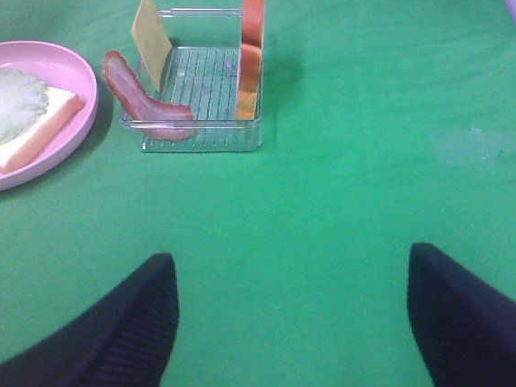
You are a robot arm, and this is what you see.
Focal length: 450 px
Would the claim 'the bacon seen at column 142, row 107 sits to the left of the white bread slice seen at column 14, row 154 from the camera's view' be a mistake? yes
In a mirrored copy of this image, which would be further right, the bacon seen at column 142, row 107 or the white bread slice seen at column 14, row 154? the white bread slice
